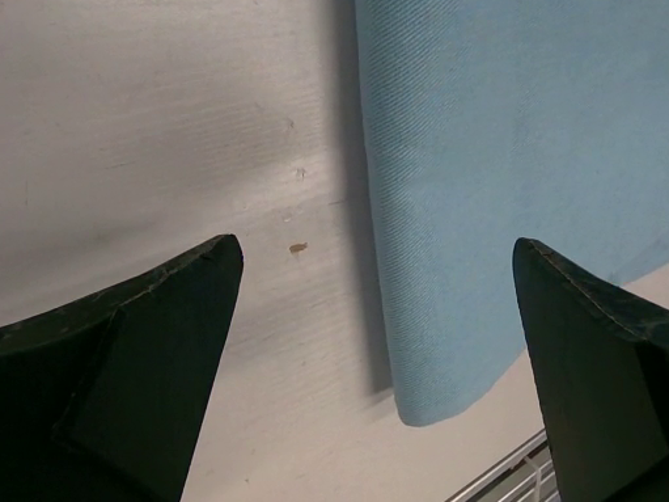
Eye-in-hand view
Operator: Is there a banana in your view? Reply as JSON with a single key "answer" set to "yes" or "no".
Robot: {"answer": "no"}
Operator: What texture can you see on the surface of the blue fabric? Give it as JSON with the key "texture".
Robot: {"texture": "fine diagonal ribbing"}
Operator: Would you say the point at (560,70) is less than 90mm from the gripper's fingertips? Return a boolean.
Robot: false
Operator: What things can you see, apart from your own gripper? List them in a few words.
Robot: folded cloth, pale scuffed surface, metal wire rack
